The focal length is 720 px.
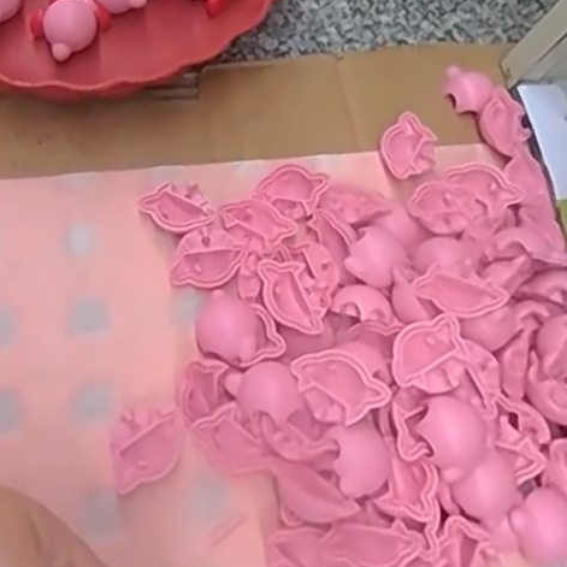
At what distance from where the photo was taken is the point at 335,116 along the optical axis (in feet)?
1.292

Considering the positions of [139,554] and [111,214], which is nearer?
[139,554]

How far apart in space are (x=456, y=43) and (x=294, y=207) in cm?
15.9

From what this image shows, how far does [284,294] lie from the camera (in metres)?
0.340

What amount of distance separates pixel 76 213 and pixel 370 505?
0.181 metres

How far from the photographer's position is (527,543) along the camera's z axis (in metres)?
0.346

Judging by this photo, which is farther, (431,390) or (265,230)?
(265,230)

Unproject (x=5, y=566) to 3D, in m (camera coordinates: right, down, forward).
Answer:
(-0.086, 0.085, 0.228)

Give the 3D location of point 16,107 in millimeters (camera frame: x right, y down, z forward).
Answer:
(-140, -91, 355)

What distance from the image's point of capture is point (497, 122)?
409 mm

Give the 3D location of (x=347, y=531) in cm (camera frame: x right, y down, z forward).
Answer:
(2.2, 9.4, 31.7)

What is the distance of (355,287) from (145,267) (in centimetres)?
9.8

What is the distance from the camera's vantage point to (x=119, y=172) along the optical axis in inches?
14.14

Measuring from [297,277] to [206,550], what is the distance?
0.393 feet

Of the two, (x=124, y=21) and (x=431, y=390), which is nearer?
(x=431, y=390)

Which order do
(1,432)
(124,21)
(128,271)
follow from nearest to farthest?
(1,432)
(128,271)
(124,21)

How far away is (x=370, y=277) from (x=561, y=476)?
0.366ft

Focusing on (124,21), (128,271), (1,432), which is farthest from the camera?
(124,21)

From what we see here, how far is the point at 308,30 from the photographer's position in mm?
419

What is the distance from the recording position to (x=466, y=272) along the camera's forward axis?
351 millimetres

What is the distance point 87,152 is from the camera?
35.9 centimetres

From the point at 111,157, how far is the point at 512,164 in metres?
0.207

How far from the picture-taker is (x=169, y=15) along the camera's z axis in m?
0.394
